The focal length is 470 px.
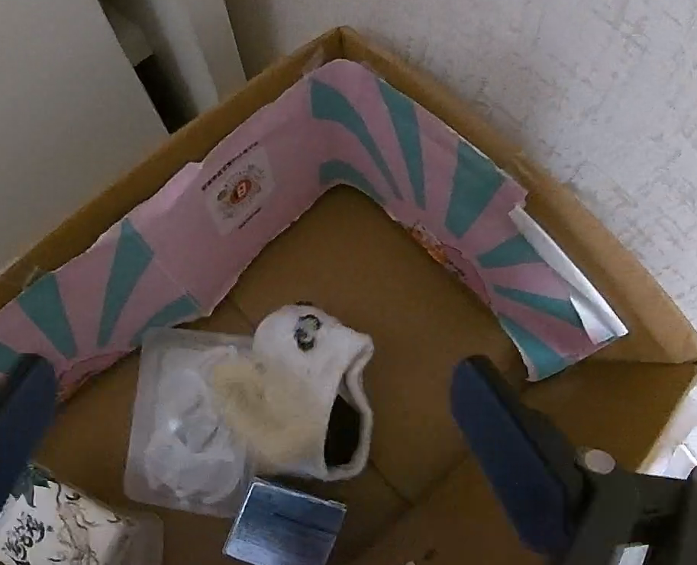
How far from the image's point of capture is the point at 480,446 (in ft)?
0.318

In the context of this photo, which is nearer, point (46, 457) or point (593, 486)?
point (593, 486)

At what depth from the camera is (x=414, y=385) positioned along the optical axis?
0.208 metres

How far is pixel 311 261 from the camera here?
0.737 feet

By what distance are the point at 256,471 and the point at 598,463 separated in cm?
15.0

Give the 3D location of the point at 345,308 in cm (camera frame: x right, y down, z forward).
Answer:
(-0.1, 1.2, 21.8)

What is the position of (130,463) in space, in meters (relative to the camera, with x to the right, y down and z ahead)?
(-0.095, 0.087, 0.190)

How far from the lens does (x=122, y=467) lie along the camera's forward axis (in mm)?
190

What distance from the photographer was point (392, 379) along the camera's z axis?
8.23 inches

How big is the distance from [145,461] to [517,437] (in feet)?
0.559

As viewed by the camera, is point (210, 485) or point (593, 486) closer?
point (593, 486)

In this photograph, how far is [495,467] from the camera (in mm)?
91

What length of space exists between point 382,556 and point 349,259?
0.137 metres

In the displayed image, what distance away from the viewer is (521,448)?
82 mm

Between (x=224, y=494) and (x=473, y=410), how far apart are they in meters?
0.136

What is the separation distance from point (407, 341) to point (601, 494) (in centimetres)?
15.0

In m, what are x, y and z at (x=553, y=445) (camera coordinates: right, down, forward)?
(0.039, 0.031, 0.079)

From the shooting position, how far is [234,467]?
0.190 m

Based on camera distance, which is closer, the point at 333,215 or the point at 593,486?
the point at 593,486

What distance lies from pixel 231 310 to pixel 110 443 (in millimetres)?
88
